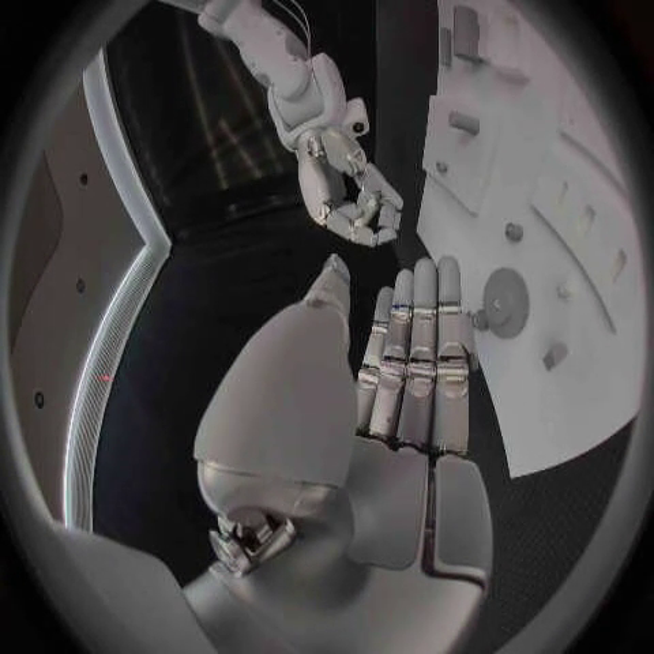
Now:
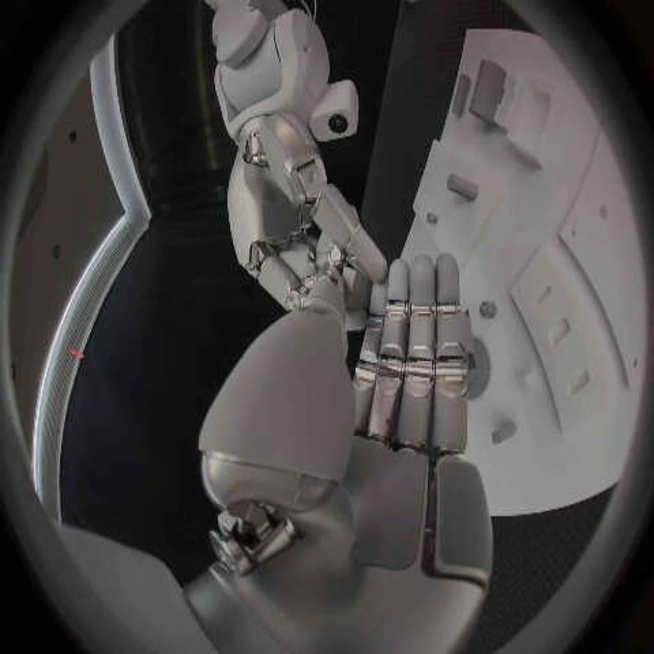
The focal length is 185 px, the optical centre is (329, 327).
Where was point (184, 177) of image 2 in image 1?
[199, 202]
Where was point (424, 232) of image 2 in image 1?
[438, 184]
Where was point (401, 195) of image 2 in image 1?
[410, 161]
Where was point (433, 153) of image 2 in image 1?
[432, 106]
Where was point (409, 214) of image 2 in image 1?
[420, 177]
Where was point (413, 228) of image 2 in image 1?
[426, 187]
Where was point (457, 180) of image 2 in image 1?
[458, 117]
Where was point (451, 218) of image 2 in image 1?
[460, 161]
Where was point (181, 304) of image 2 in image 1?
[209, 319]
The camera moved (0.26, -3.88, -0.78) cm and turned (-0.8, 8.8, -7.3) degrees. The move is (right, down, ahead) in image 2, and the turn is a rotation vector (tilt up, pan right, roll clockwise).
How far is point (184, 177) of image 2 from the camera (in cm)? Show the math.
Match in image 1: (199, 202)
Lens distortion: too large to triangulate
Depth ≈ 91.5 cm
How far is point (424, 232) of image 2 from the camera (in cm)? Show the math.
Match in image 1: (438, 184)
Lens distortion: too large to triangulate
Depth ≈ 26.6 cm
